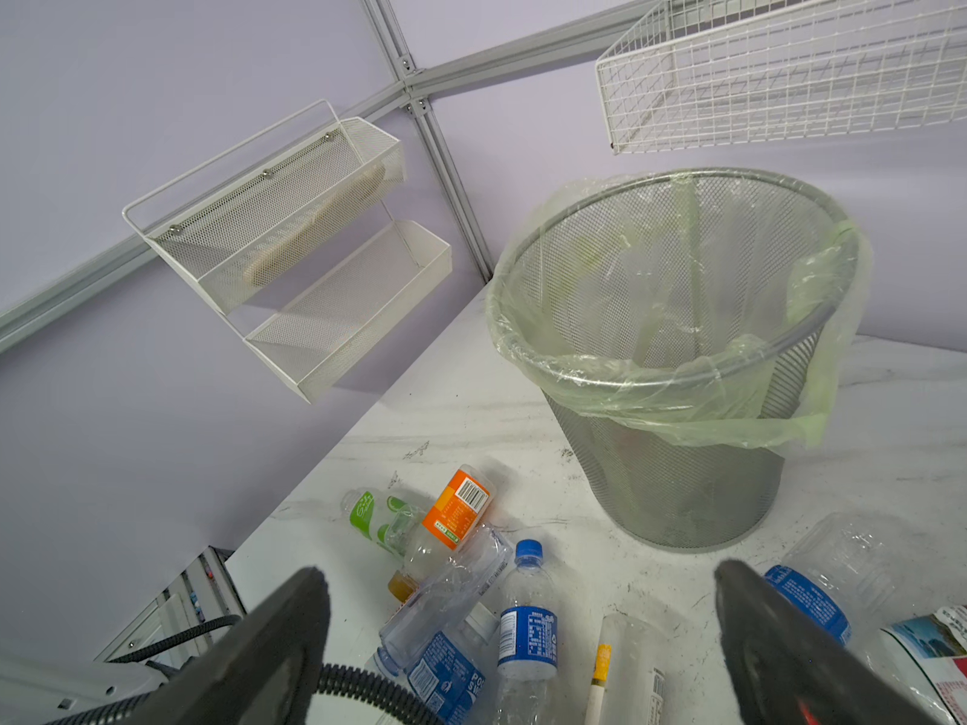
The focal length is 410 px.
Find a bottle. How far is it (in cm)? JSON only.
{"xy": [529, 623], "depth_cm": 38.1}
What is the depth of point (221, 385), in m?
0.633
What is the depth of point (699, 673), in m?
0.360
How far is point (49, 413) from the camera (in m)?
0.502
